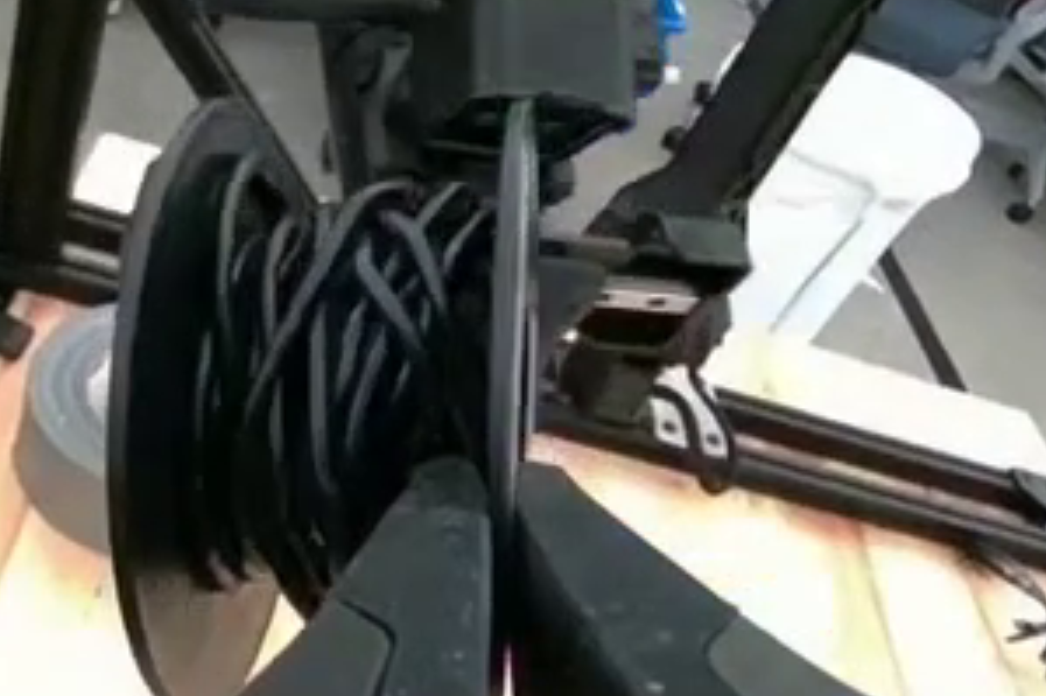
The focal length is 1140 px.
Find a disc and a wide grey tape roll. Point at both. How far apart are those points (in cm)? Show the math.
Disc: pixel (194, 624), depth ≈ 12.5 cm
Wide grey tape roll: pixel (61, 424), depth ≈ 52.4 cm
Gap across the image ≈ 13.2 cm
Depth gap = 52.4 − 12.5 = 39.9 cm
Distance = √(gap across the image² + depth gap²) = √(13.2² + 39.9²) = 42.0 cm
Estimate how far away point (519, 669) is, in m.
0.09
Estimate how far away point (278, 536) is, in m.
0.12
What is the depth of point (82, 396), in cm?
54.2
